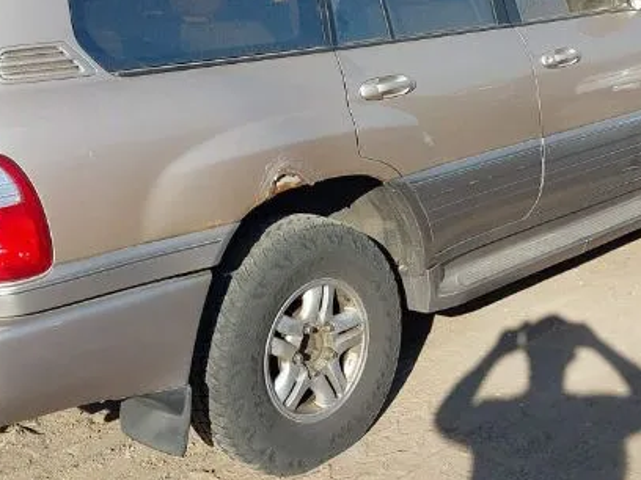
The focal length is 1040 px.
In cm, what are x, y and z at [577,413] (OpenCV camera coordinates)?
(92, 62, 382)

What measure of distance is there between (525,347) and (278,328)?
1419 mm

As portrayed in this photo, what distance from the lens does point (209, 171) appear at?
3.04 m

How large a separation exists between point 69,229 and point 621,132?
2.63 meters

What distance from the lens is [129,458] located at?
3.75 meters

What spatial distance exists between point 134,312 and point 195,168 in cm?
45

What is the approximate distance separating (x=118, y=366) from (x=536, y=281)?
2620 millimetres

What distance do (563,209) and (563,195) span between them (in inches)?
3.1

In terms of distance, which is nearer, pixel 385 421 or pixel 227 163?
pixel 227 163

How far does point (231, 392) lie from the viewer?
323 centimetres

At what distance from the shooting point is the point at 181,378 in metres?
3.14

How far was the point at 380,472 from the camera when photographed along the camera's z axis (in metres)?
3.55

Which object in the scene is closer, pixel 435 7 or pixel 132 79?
pixel 132 79

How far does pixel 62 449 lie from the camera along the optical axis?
151 inches

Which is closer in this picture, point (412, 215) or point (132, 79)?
point (132, 79)

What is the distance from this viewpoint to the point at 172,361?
3097 mm

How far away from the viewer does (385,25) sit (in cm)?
365

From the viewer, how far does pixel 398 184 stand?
3.62 m

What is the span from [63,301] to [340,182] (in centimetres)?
109

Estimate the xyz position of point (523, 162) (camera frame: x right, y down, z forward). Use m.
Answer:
(0.79, -0.30, 4.05)

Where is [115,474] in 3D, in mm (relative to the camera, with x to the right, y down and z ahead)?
(-704, 802, 3651)
